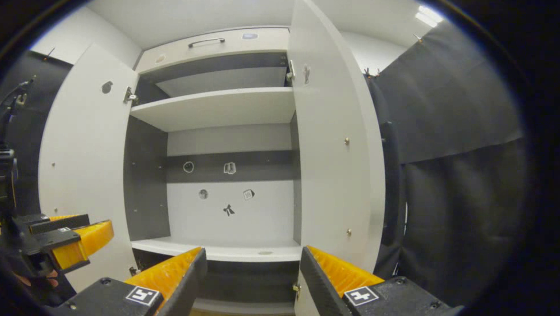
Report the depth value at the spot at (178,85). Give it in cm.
About 54.6 centimetres from the camera.
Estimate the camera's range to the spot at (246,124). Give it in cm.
The spot at (246,124) sits about 69.8 centimetres away.
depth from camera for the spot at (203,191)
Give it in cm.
It's about 66.2 centimetres away.
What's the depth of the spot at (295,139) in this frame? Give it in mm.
Roughly 595 millimetres from the viewpoint.
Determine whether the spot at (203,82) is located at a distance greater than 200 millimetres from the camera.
yep
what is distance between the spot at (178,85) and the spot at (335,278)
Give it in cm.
They're about 72.1 centimetres apart.
